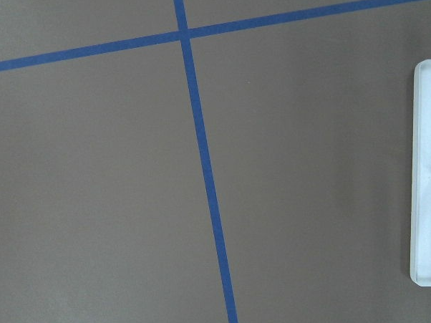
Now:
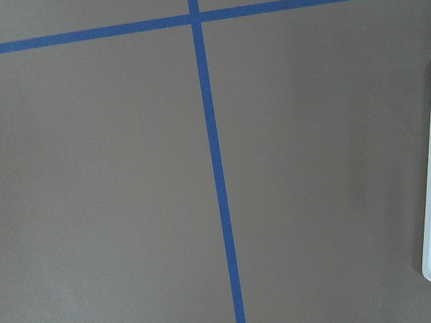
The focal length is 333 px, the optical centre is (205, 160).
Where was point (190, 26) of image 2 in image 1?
[179, 42]
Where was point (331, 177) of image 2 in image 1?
[318, 184]
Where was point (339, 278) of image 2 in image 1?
[328, 283]
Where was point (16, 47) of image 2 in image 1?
[12, 65]
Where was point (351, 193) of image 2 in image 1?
[338, 199]
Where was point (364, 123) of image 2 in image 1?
[349, 132]
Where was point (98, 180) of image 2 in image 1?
[93, 192]
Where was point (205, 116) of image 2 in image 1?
[196, 128]
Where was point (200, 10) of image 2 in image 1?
[189, 27]
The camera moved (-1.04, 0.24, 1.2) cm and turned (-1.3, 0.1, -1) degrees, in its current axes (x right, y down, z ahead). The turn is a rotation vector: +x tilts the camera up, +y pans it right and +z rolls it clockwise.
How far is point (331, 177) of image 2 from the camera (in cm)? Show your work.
Same point in image 1: (318, 184)
Lens distortion: small
With the camera's turn undone = (318, 184) rotated by (1.3, -0.1, 1) degrees = (317, 178)
Shift in x = 317 − 331 = -14 px
Pixels from centre = 317 − 205 = 112 px
Depth = (focal length × move right − pixels from centre × move ahead) ÷ shift = (333 × (-1.04) − 112 × 1.2) ÷ (-14) = (-346.32 − 134.4) ÷ (-14) = -480.72 ÷ (-14) = 34.3 cm
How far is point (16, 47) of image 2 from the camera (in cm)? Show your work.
Same point in image 1: (12, 65)
Lens distortion: small
With the camera's turn undone = (12, 65) rotated by (1.3, -0.1, 1) degrees = (12, 53)
Shift in y = 53 − 47 = 6 px, too small to triangulate
Depth by eye ≈ 33.7 cm
